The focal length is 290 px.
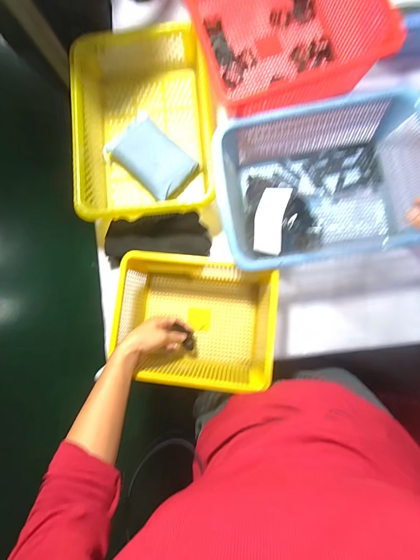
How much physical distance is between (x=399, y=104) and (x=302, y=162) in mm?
175

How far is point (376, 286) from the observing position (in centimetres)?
53.0

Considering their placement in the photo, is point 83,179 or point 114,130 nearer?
point 83,179

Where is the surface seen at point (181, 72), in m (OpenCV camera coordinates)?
(-0.062, -0.448, 0.617)

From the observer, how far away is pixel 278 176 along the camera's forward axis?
1.886 feet

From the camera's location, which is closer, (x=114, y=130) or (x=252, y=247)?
(x=252, y=247)

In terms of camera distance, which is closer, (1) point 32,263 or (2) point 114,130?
(2) point 114,130

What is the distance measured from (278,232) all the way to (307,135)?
0.21 m

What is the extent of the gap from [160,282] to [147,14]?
62.8 centimetres

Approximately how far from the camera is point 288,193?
46.2 cm

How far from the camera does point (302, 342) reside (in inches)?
20.97

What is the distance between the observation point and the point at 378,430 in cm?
34.9

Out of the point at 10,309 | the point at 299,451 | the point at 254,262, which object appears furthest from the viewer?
the point at 10,309

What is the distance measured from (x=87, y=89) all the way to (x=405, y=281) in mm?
749

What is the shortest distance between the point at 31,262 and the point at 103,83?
130.5 centimetres

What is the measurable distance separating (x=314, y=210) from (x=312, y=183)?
0.06 m

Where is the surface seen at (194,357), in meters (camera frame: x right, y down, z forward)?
(-0.030, 0.146, 0.540)

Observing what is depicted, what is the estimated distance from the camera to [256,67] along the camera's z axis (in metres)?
0.61

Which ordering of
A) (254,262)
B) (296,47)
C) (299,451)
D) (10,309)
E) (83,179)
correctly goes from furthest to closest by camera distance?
(10,309), (296,47), (83,179), (254,262), (299,451)

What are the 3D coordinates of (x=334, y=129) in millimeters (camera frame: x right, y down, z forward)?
(230, -278, 529)

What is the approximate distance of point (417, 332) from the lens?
51.0 cm

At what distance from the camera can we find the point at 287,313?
0.54m

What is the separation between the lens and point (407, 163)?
50.8 centimetres
